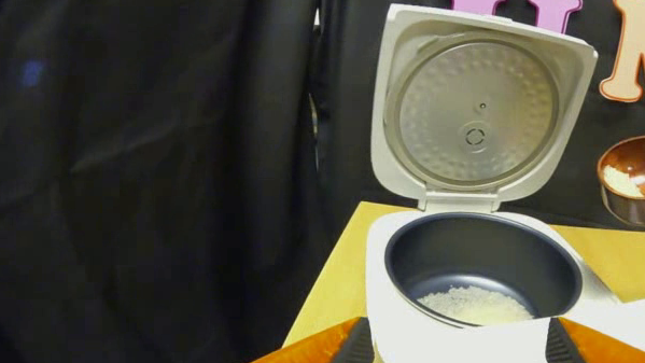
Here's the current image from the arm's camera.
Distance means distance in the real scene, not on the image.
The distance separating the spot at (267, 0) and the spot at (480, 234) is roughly 58.0 cm.
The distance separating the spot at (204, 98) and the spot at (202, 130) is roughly 5.5 cm.
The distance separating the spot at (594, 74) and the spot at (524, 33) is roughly 46.2 cm.
